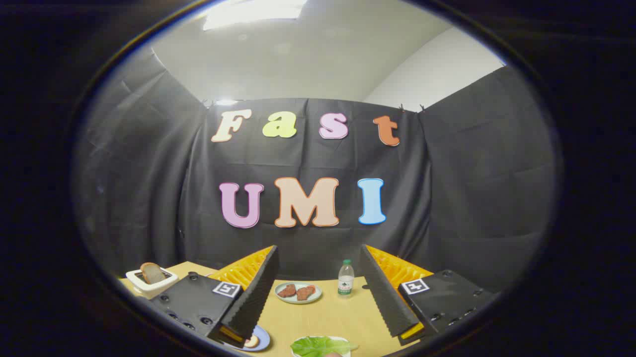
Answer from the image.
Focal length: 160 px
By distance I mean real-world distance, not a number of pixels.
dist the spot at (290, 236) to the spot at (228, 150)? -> 28.2 inches
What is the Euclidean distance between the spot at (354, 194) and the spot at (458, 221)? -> 25.6 inches
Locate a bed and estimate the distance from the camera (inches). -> bed not visible
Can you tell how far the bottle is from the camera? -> 20.5 inches
